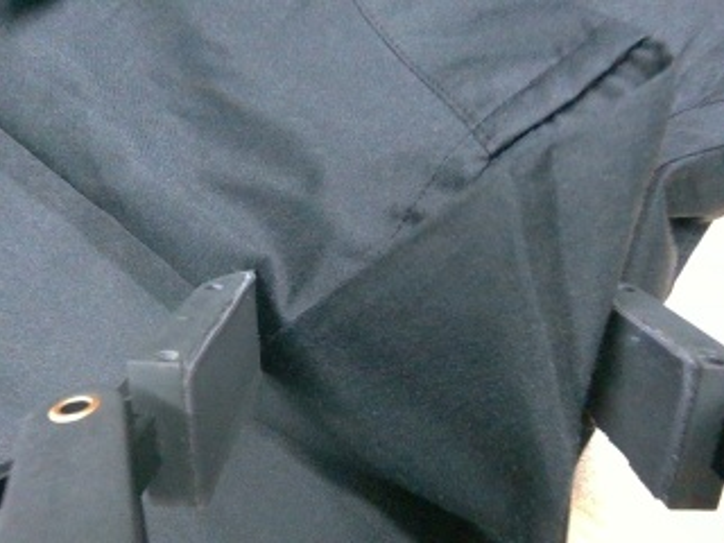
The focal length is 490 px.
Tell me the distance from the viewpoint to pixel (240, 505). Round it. approximately 0.09 meters
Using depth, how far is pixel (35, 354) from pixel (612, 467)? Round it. approximately 0.14 meters
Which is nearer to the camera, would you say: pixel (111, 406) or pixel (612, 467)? pixel (111, 406)
